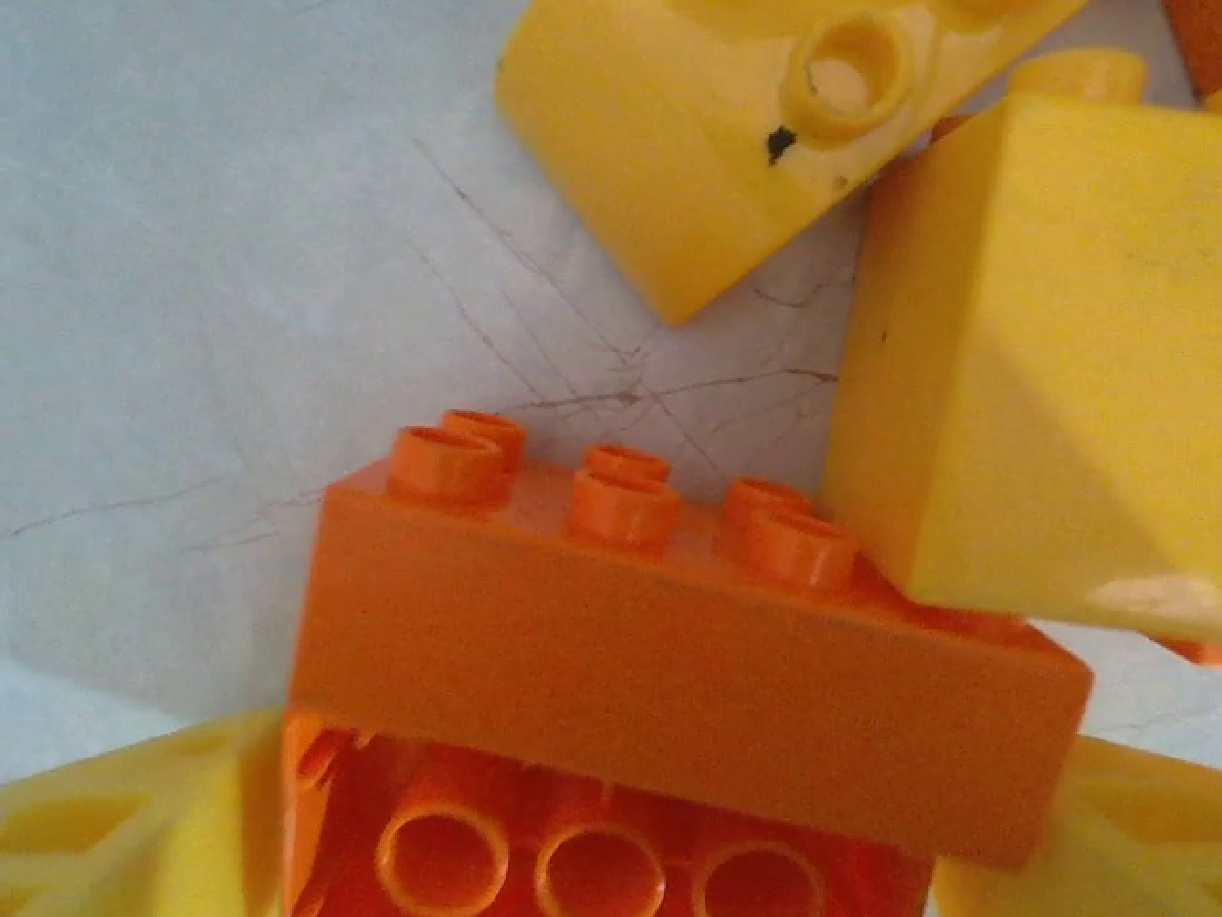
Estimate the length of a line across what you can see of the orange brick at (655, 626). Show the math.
Physical size ≈ 6.1 cm
Endpoints: (316, 551), (1078, 721)
Size in pixels = √((1078 - 316)² + (721 - 551)²) = 781 px
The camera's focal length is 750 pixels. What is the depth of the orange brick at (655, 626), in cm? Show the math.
Distance = focal length · physical size / size in pixels = 750 · 6.1 / 781 = 5.9 cm
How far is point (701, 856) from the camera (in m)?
0.067
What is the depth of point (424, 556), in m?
0.058
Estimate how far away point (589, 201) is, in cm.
7.7
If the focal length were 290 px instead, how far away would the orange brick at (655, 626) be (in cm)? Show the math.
Distance = focal length · physical size / size in pixels = 290 · 6.1 / 781 = 2.3 cm
